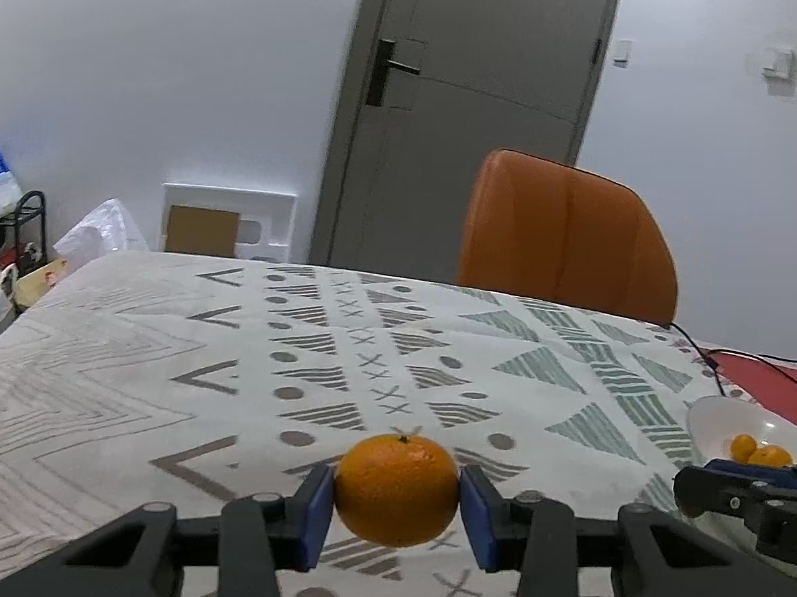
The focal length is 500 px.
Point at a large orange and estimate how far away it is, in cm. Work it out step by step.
Position in the image: (395, 483)
Opposite edges: (396, 434), (396, 546)
Span in the image = 546 − 434 = 112 px
Physical span ≈ 3.3 cm
Depth = focal length × physical span / span in the image = 500 × 3.3 / 112 = 14.7 cm
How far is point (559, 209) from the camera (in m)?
0.797
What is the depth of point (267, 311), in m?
0.384
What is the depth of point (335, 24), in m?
1.301
